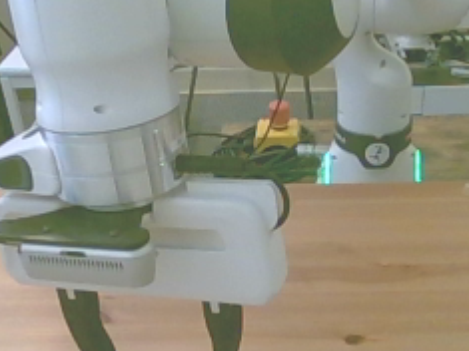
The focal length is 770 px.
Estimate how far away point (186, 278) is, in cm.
49.7
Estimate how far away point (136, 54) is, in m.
0.42
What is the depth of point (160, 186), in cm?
46.5
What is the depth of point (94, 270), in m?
0.52
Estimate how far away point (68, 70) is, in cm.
42.0
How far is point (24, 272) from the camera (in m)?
0.54
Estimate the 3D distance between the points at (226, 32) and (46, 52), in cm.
10.7
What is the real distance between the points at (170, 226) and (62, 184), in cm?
7.0
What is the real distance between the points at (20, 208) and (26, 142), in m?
0.05
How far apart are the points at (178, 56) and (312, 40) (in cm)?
9.5
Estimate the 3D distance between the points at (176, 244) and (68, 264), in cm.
8.6
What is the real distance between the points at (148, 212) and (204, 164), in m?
0.05
